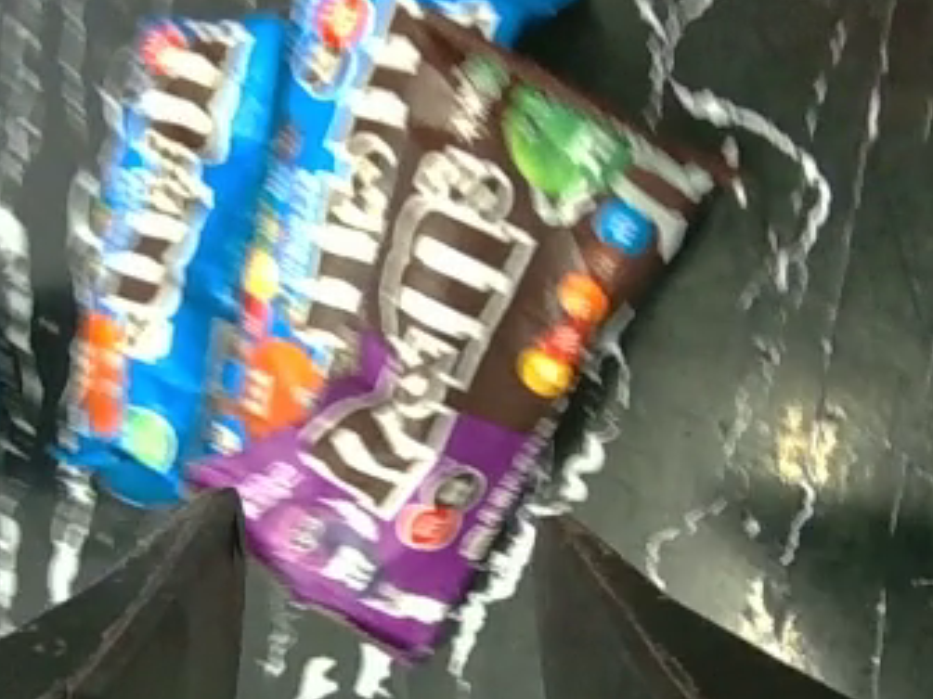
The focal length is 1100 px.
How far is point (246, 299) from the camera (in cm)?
25.0
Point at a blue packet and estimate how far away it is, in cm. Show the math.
Location: (185, 179)
Opposite edges: (123, 499), (213, 23)
Apparent size = √((213 - 123)² + (499 - 23)²) = 484 px
Physical size ≈ 11.7 cm
Depth = focal length × physical size / apparent size = 1100 × 11.7 / 484 = 26.6 cm
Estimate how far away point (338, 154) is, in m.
0.226
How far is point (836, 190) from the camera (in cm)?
18.2
